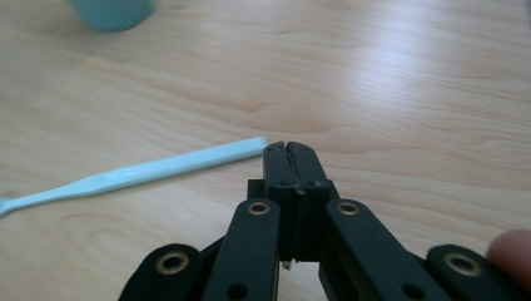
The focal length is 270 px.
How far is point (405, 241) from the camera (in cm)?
14.8
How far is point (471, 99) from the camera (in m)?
0.208
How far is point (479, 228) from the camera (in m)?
0.152
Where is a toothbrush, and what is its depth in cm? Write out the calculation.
Pixel: (134, 173)
Endpoints: (130, 165), (135, 185)
Size in pixels = √((135 - 130)² + (185 - 165)²) = 21 px
Physical size ≈ 1.3 cm
Depth = focal length × physical size / size in pixels = 270 × 1.3 / 21 = 16.7 cm
